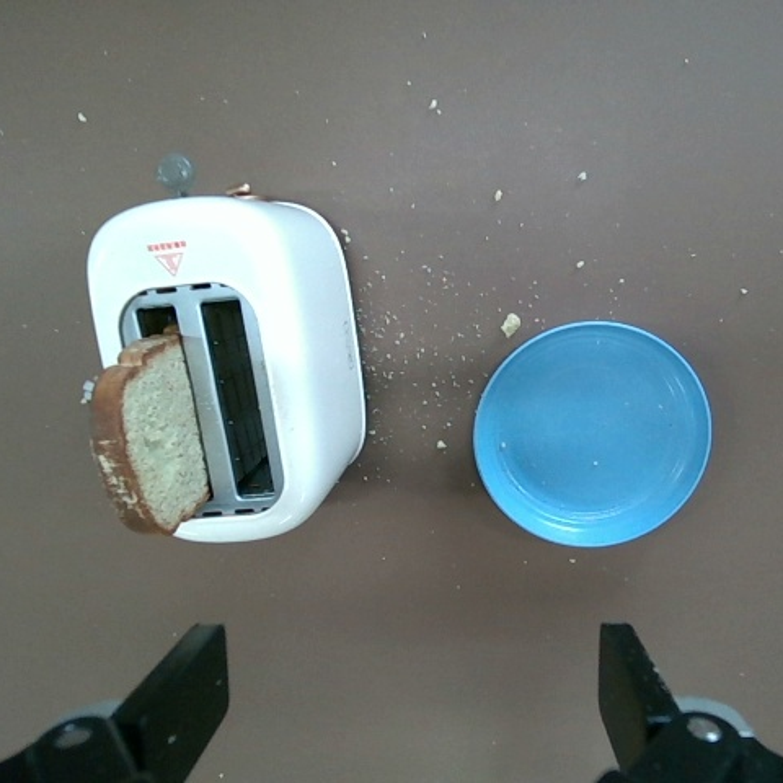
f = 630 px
When the toaster and the blue plate located at 592,420 are compared, the object farther from the robot's fingertips is the blue plate.
The answer for where the toaster is vertically in the image relative to the toast slice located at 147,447 is up.
In the image, the sideways direction away from the toast slice for the gripper is right.
the blue plate located at 592,420 is the destination; in depth from the camera, the toast slice goes farther
